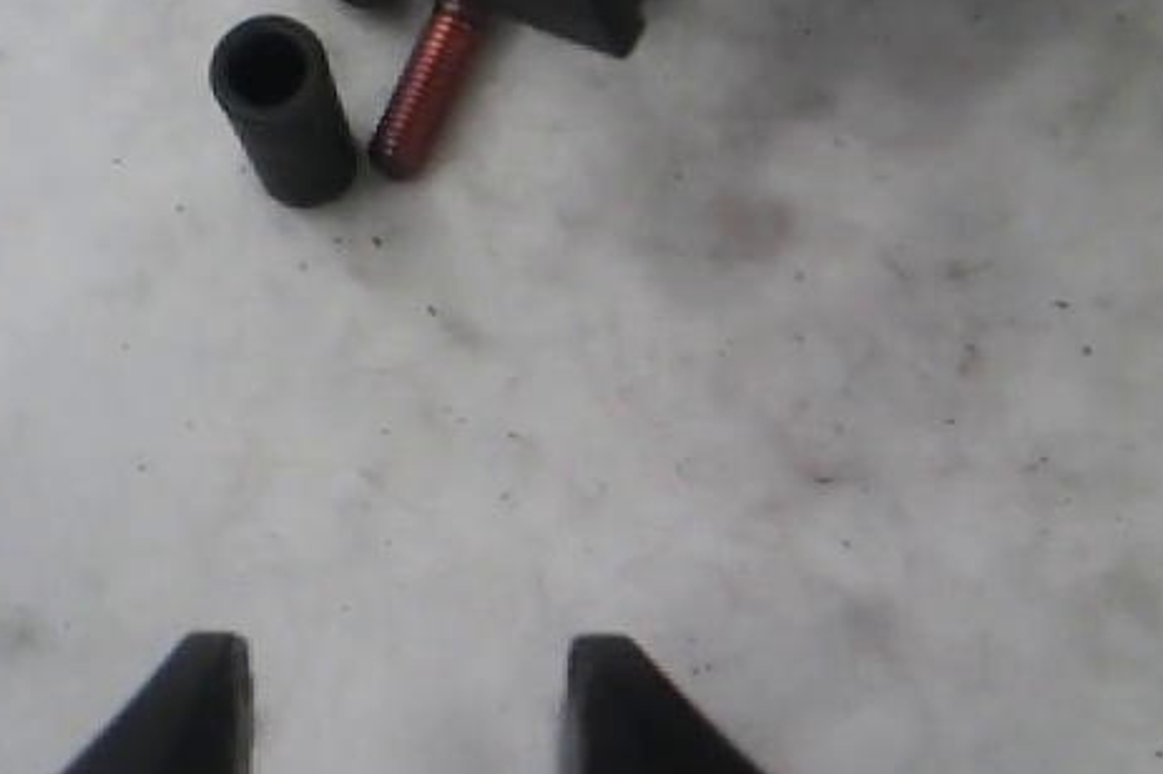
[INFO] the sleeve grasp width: 1.7 centimetres.
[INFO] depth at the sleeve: 18.2 centimetres.
